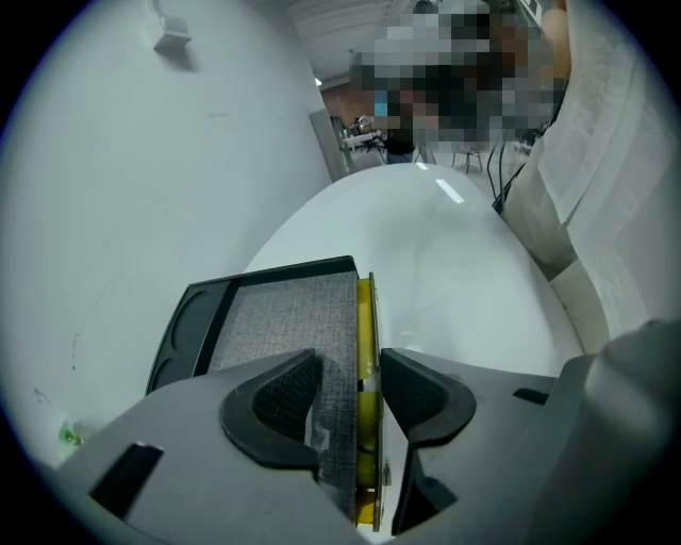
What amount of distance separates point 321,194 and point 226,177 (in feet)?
0.894

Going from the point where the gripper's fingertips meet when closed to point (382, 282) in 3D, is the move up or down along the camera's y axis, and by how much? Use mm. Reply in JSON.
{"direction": "up", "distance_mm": 40}

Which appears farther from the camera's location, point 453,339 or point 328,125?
point 328,125

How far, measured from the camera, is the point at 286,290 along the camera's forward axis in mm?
153

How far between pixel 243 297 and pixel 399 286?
18.8 centimetres

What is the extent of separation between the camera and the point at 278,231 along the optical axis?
0.395m

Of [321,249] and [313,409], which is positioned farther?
[321,249]

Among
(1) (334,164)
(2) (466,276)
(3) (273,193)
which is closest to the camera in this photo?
(2) (466,276)

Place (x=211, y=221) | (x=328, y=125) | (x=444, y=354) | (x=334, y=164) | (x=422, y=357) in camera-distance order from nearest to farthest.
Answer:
(x=422, y=357) → (x=444, y=354) → (x=211, y=221) → (x=328, y=125) → (x=334, y=164)

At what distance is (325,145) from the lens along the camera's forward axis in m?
0.999

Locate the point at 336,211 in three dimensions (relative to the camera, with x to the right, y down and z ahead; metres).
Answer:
(-0.015, -0.146, 0.370)

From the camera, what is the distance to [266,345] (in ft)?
0.400

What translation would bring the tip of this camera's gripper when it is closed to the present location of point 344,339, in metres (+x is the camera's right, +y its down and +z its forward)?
(-0.007, -0.005, 0.001)

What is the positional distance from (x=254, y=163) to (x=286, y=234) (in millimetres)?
273

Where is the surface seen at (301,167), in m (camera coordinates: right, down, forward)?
(-0.209, -0.528, 0.711)

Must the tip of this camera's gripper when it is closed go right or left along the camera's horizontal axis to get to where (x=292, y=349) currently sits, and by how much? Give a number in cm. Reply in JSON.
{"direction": "left", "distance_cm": 4.9}

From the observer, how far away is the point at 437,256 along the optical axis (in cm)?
21.0

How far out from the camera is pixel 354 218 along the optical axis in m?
0.327

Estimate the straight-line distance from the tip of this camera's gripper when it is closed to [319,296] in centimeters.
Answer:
5.2

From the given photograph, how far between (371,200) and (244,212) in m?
0.320

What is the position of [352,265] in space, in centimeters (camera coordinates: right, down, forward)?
(0.9, -0.6, 14.4)

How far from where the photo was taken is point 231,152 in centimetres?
30.3

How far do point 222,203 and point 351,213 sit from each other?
0.292m

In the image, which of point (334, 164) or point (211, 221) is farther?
point (334, 164)

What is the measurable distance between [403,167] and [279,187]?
0.436m

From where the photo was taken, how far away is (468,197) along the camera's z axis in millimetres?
273

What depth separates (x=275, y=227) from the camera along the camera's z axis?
481 mm
